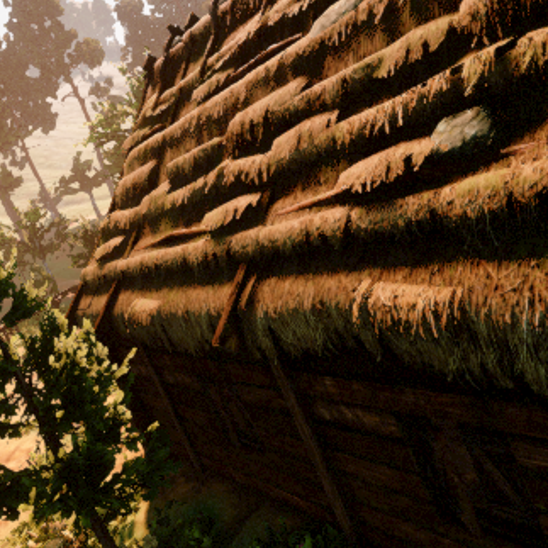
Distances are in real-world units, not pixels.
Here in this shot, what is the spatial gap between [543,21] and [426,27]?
111 centimetres

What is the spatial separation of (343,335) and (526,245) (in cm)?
181

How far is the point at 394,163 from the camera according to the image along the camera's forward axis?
4723mm

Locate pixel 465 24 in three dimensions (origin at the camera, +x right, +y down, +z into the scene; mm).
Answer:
(1608, -2145, 4799)

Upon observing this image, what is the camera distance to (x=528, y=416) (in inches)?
176

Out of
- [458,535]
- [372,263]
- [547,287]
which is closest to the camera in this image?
[547,287]

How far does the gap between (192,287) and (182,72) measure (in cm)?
547

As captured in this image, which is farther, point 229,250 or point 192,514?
point 192,514

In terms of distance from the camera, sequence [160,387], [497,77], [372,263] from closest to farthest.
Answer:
[497,77] < [372,263] < [160,387]

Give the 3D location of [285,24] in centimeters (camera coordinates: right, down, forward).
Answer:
(14, -360, 775)

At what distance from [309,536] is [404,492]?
1831 mm

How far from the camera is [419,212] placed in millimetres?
4415

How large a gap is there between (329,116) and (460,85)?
1.65 metres

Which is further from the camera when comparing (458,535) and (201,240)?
(201,240)

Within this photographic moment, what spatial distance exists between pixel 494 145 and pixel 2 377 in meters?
7.10

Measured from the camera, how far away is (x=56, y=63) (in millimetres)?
58842

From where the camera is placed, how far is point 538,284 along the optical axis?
3664mm

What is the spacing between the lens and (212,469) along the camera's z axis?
397 inches

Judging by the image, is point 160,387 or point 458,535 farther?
point 160,387

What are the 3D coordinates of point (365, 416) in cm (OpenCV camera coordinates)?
(93, 150, 600)

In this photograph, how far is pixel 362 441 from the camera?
626 cm

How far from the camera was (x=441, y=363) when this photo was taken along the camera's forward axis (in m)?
4.37

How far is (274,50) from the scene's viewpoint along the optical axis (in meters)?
7.69
